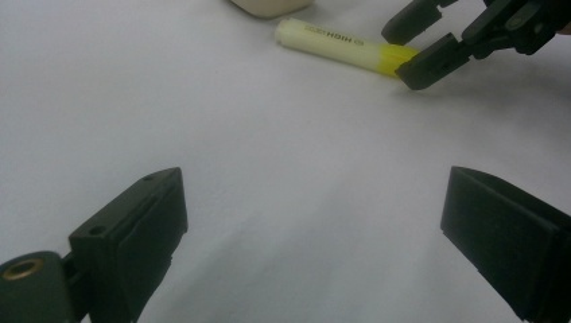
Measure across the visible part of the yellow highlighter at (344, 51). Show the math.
True size: about 2.0 cm
Edge pixels: (342, 60), (348, 36)
Size in the image = sqrt((348 - 342)^2 + (60 - 36)^2) = 25 px
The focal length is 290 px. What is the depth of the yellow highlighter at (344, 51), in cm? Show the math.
Distance from the camera = focal length * true size / size in the image = 290 * 2.0 / 25 = 23.2 cm
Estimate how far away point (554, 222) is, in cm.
6.1
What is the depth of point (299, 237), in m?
0.14
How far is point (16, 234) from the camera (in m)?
0.12
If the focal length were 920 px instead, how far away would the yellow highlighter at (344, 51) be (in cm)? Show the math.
Distance from the camera = focal length * true size / size in the image = 920 * 2.0 / 25 = 73.6 cm
